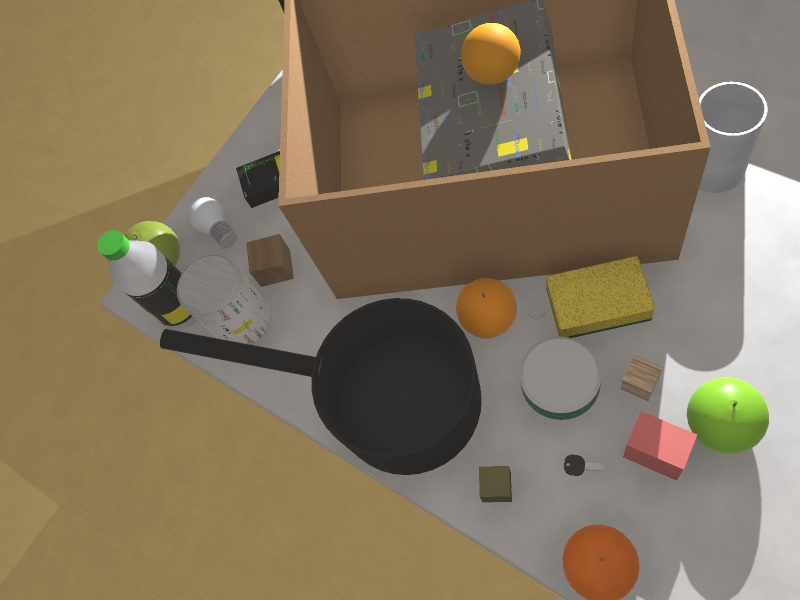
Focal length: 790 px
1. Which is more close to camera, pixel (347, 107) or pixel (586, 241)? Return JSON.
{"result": "pixel (586, 241)"}
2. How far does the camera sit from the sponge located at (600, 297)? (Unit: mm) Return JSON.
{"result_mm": 860}
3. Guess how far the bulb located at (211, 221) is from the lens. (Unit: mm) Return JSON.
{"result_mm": 995}
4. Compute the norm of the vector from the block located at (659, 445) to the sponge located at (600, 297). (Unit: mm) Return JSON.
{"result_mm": 175}
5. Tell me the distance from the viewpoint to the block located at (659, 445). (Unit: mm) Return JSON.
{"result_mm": 767}
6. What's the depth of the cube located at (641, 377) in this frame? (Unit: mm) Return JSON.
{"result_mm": 819}
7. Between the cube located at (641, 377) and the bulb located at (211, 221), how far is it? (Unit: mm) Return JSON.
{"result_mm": 548}
